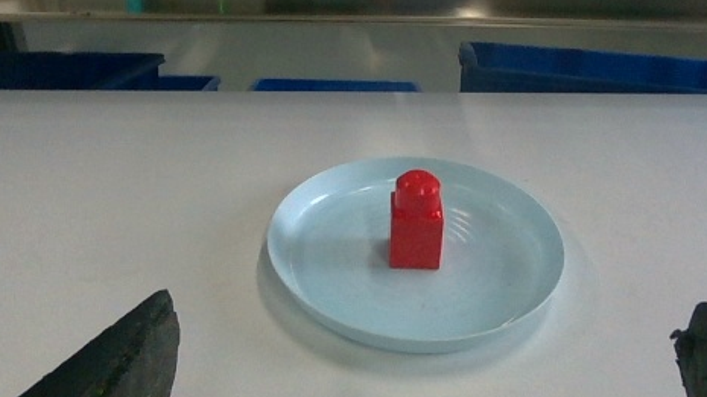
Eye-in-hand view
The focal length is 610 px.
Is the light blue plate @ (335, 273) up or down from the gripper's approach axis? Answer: down
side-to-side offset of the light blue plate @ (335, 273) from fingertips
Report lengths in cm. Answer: left by 3.4 cm
